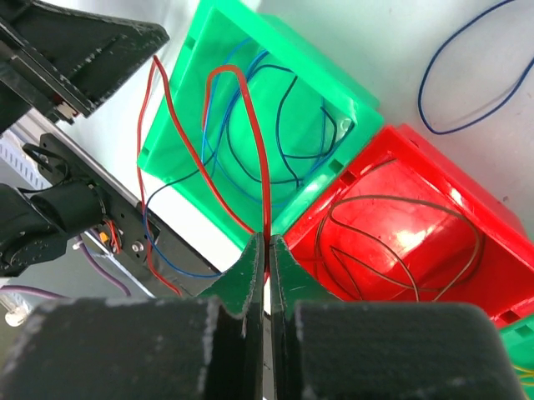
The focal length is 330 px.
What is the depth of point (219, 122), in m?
0.290
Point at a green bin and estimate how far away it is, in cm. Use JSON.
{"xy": [321, 112], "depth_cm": 24.8}
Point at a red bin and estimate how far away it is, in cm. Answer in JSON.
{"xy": [403, 229], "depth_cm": 25.6}
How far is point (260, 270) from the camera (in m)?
0.096
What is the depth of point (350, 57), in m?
0.228
